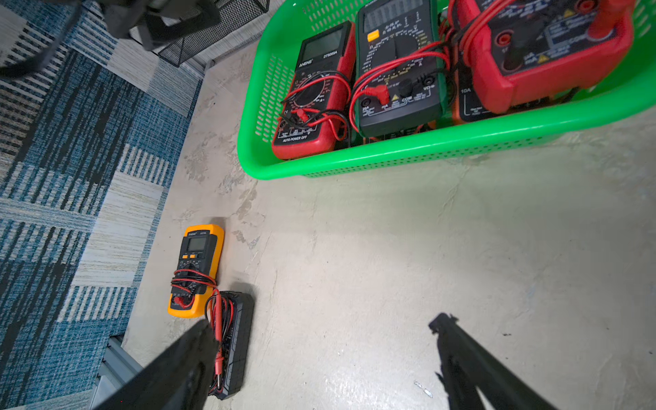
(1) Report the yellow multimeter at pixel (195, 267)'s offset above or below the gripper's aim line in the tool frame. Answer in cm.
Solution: 17 centimetres down
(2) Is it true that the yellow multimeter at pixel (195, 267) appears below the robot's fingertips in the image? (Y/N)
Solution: N
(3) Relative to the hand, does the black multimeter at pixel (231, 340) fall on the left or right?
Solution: Left
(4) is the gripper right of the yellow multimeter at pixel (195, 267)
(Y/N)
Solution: Y
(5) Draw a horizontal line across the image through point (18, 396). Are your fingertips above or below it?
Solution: Above
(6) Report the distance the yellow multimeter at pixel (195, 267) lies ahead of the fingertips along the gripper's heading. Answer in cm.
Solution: ~24 centimetres
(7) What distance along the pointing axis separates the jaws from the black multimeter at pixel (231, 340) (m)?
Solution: ~0.14 metres
